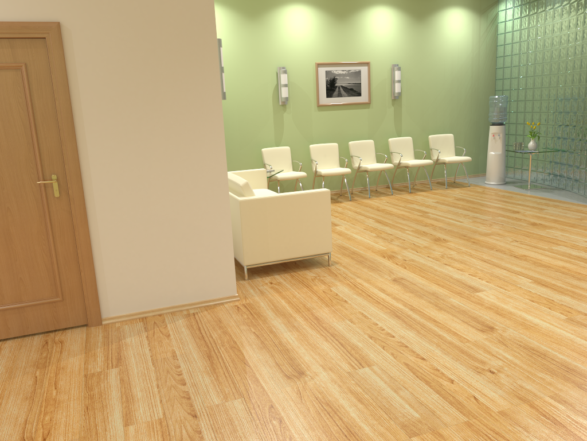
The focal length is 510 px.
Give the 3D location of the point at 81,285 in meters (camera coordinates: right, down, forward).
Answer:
(-1.54, 0.47, 3.69)

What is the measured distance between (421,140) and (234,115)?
3.48 m

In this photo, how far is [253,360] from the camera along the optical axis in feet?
10.3

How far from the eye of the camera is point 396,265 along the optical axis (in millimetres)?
4810

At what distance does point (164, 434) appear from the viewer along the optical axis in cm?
245

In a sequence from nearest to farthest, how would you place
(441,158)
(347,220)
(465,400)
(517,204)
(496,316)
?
(465,400), (496,316), (347,220), (517,204), (441,158)

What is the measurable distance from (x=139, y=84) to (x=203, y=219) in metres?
1.07

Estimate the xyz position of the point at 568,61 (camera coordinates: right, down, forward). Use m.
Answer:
(4.20, -2.43, 7.77)

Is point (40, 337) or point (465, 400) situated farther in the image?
point (40, 337)

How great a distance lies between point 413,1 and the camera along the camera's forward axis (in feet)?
28.4

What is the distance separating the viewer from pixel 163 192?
3.76m

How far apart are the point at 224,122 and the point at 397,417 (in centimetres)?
618

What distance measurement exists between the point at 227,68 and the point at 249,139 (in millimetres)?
1129

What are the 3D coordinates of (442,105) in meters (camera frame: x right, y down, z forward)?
(2.72, -2.08, 9.25)

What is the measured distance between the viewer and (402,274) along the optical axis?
4.53 m

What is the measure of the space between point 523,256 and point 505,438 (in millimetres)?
2923

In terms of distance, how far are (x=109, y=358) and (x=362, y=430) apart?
5.66ft

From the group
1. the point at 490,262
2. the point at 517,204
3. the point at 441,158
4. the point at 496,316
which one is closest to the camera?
the point at 496,316

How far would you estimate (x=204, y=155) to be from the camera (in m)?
3.82

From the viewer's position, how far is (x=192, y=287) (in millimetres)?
3978

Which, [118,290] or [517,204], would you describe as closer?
[118,290]

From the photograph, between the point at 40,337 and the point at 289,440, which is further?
the point at 40,337

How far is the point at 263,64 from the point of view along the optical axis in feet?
26.1
